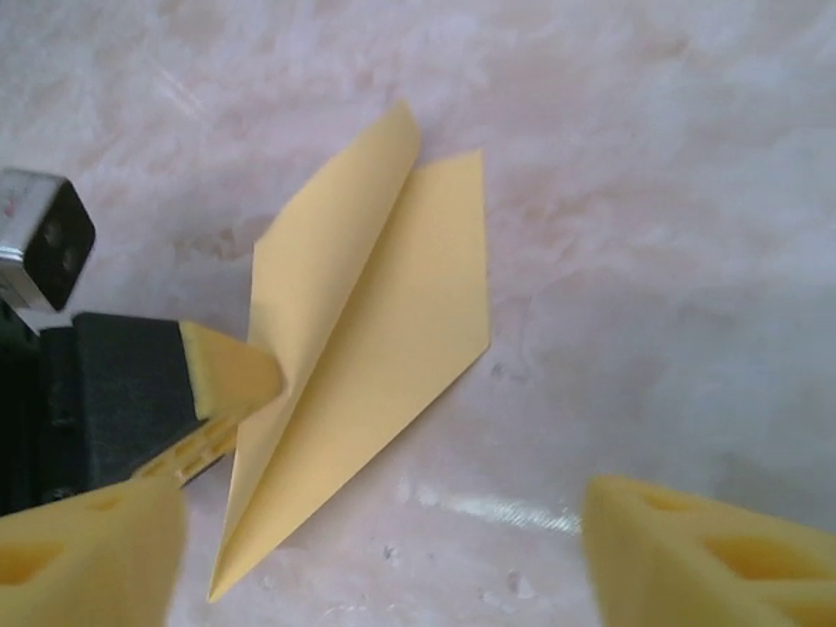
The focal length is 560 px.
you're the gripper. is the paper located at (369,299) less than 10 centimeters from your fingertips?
nope

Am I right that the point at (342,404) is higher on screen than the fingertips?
yep

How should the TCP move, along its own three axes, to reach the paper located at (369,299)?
0.5 centimeters to the left, 4.1 centimeters down, 15.7 centimeters forward

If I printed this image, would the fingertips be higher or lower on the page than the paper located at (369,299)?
lower

